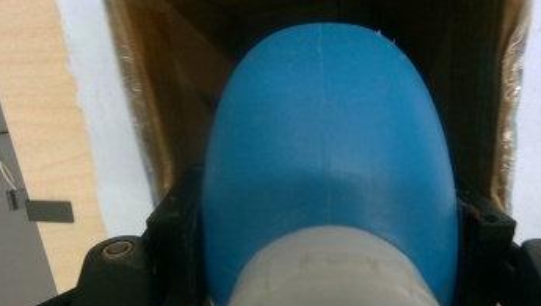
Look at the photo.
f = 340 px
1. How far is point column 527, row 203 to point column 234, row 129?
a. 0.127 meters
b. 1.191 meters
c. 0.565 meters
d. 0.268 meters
d
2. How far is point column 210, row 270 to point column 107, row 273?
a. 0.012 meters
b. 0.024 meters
b
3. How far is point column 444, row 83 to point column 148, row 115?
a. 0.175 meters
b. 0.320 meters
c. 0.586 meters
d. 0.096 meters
d
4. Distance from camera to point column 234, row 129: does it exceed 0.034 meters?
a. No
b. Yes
b
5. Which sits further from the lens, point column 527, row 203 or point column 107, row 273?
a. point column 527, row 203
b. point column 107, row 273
a
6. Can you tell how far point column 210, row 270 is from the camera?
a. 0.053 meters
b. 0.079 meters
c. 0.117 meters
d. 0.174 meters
b
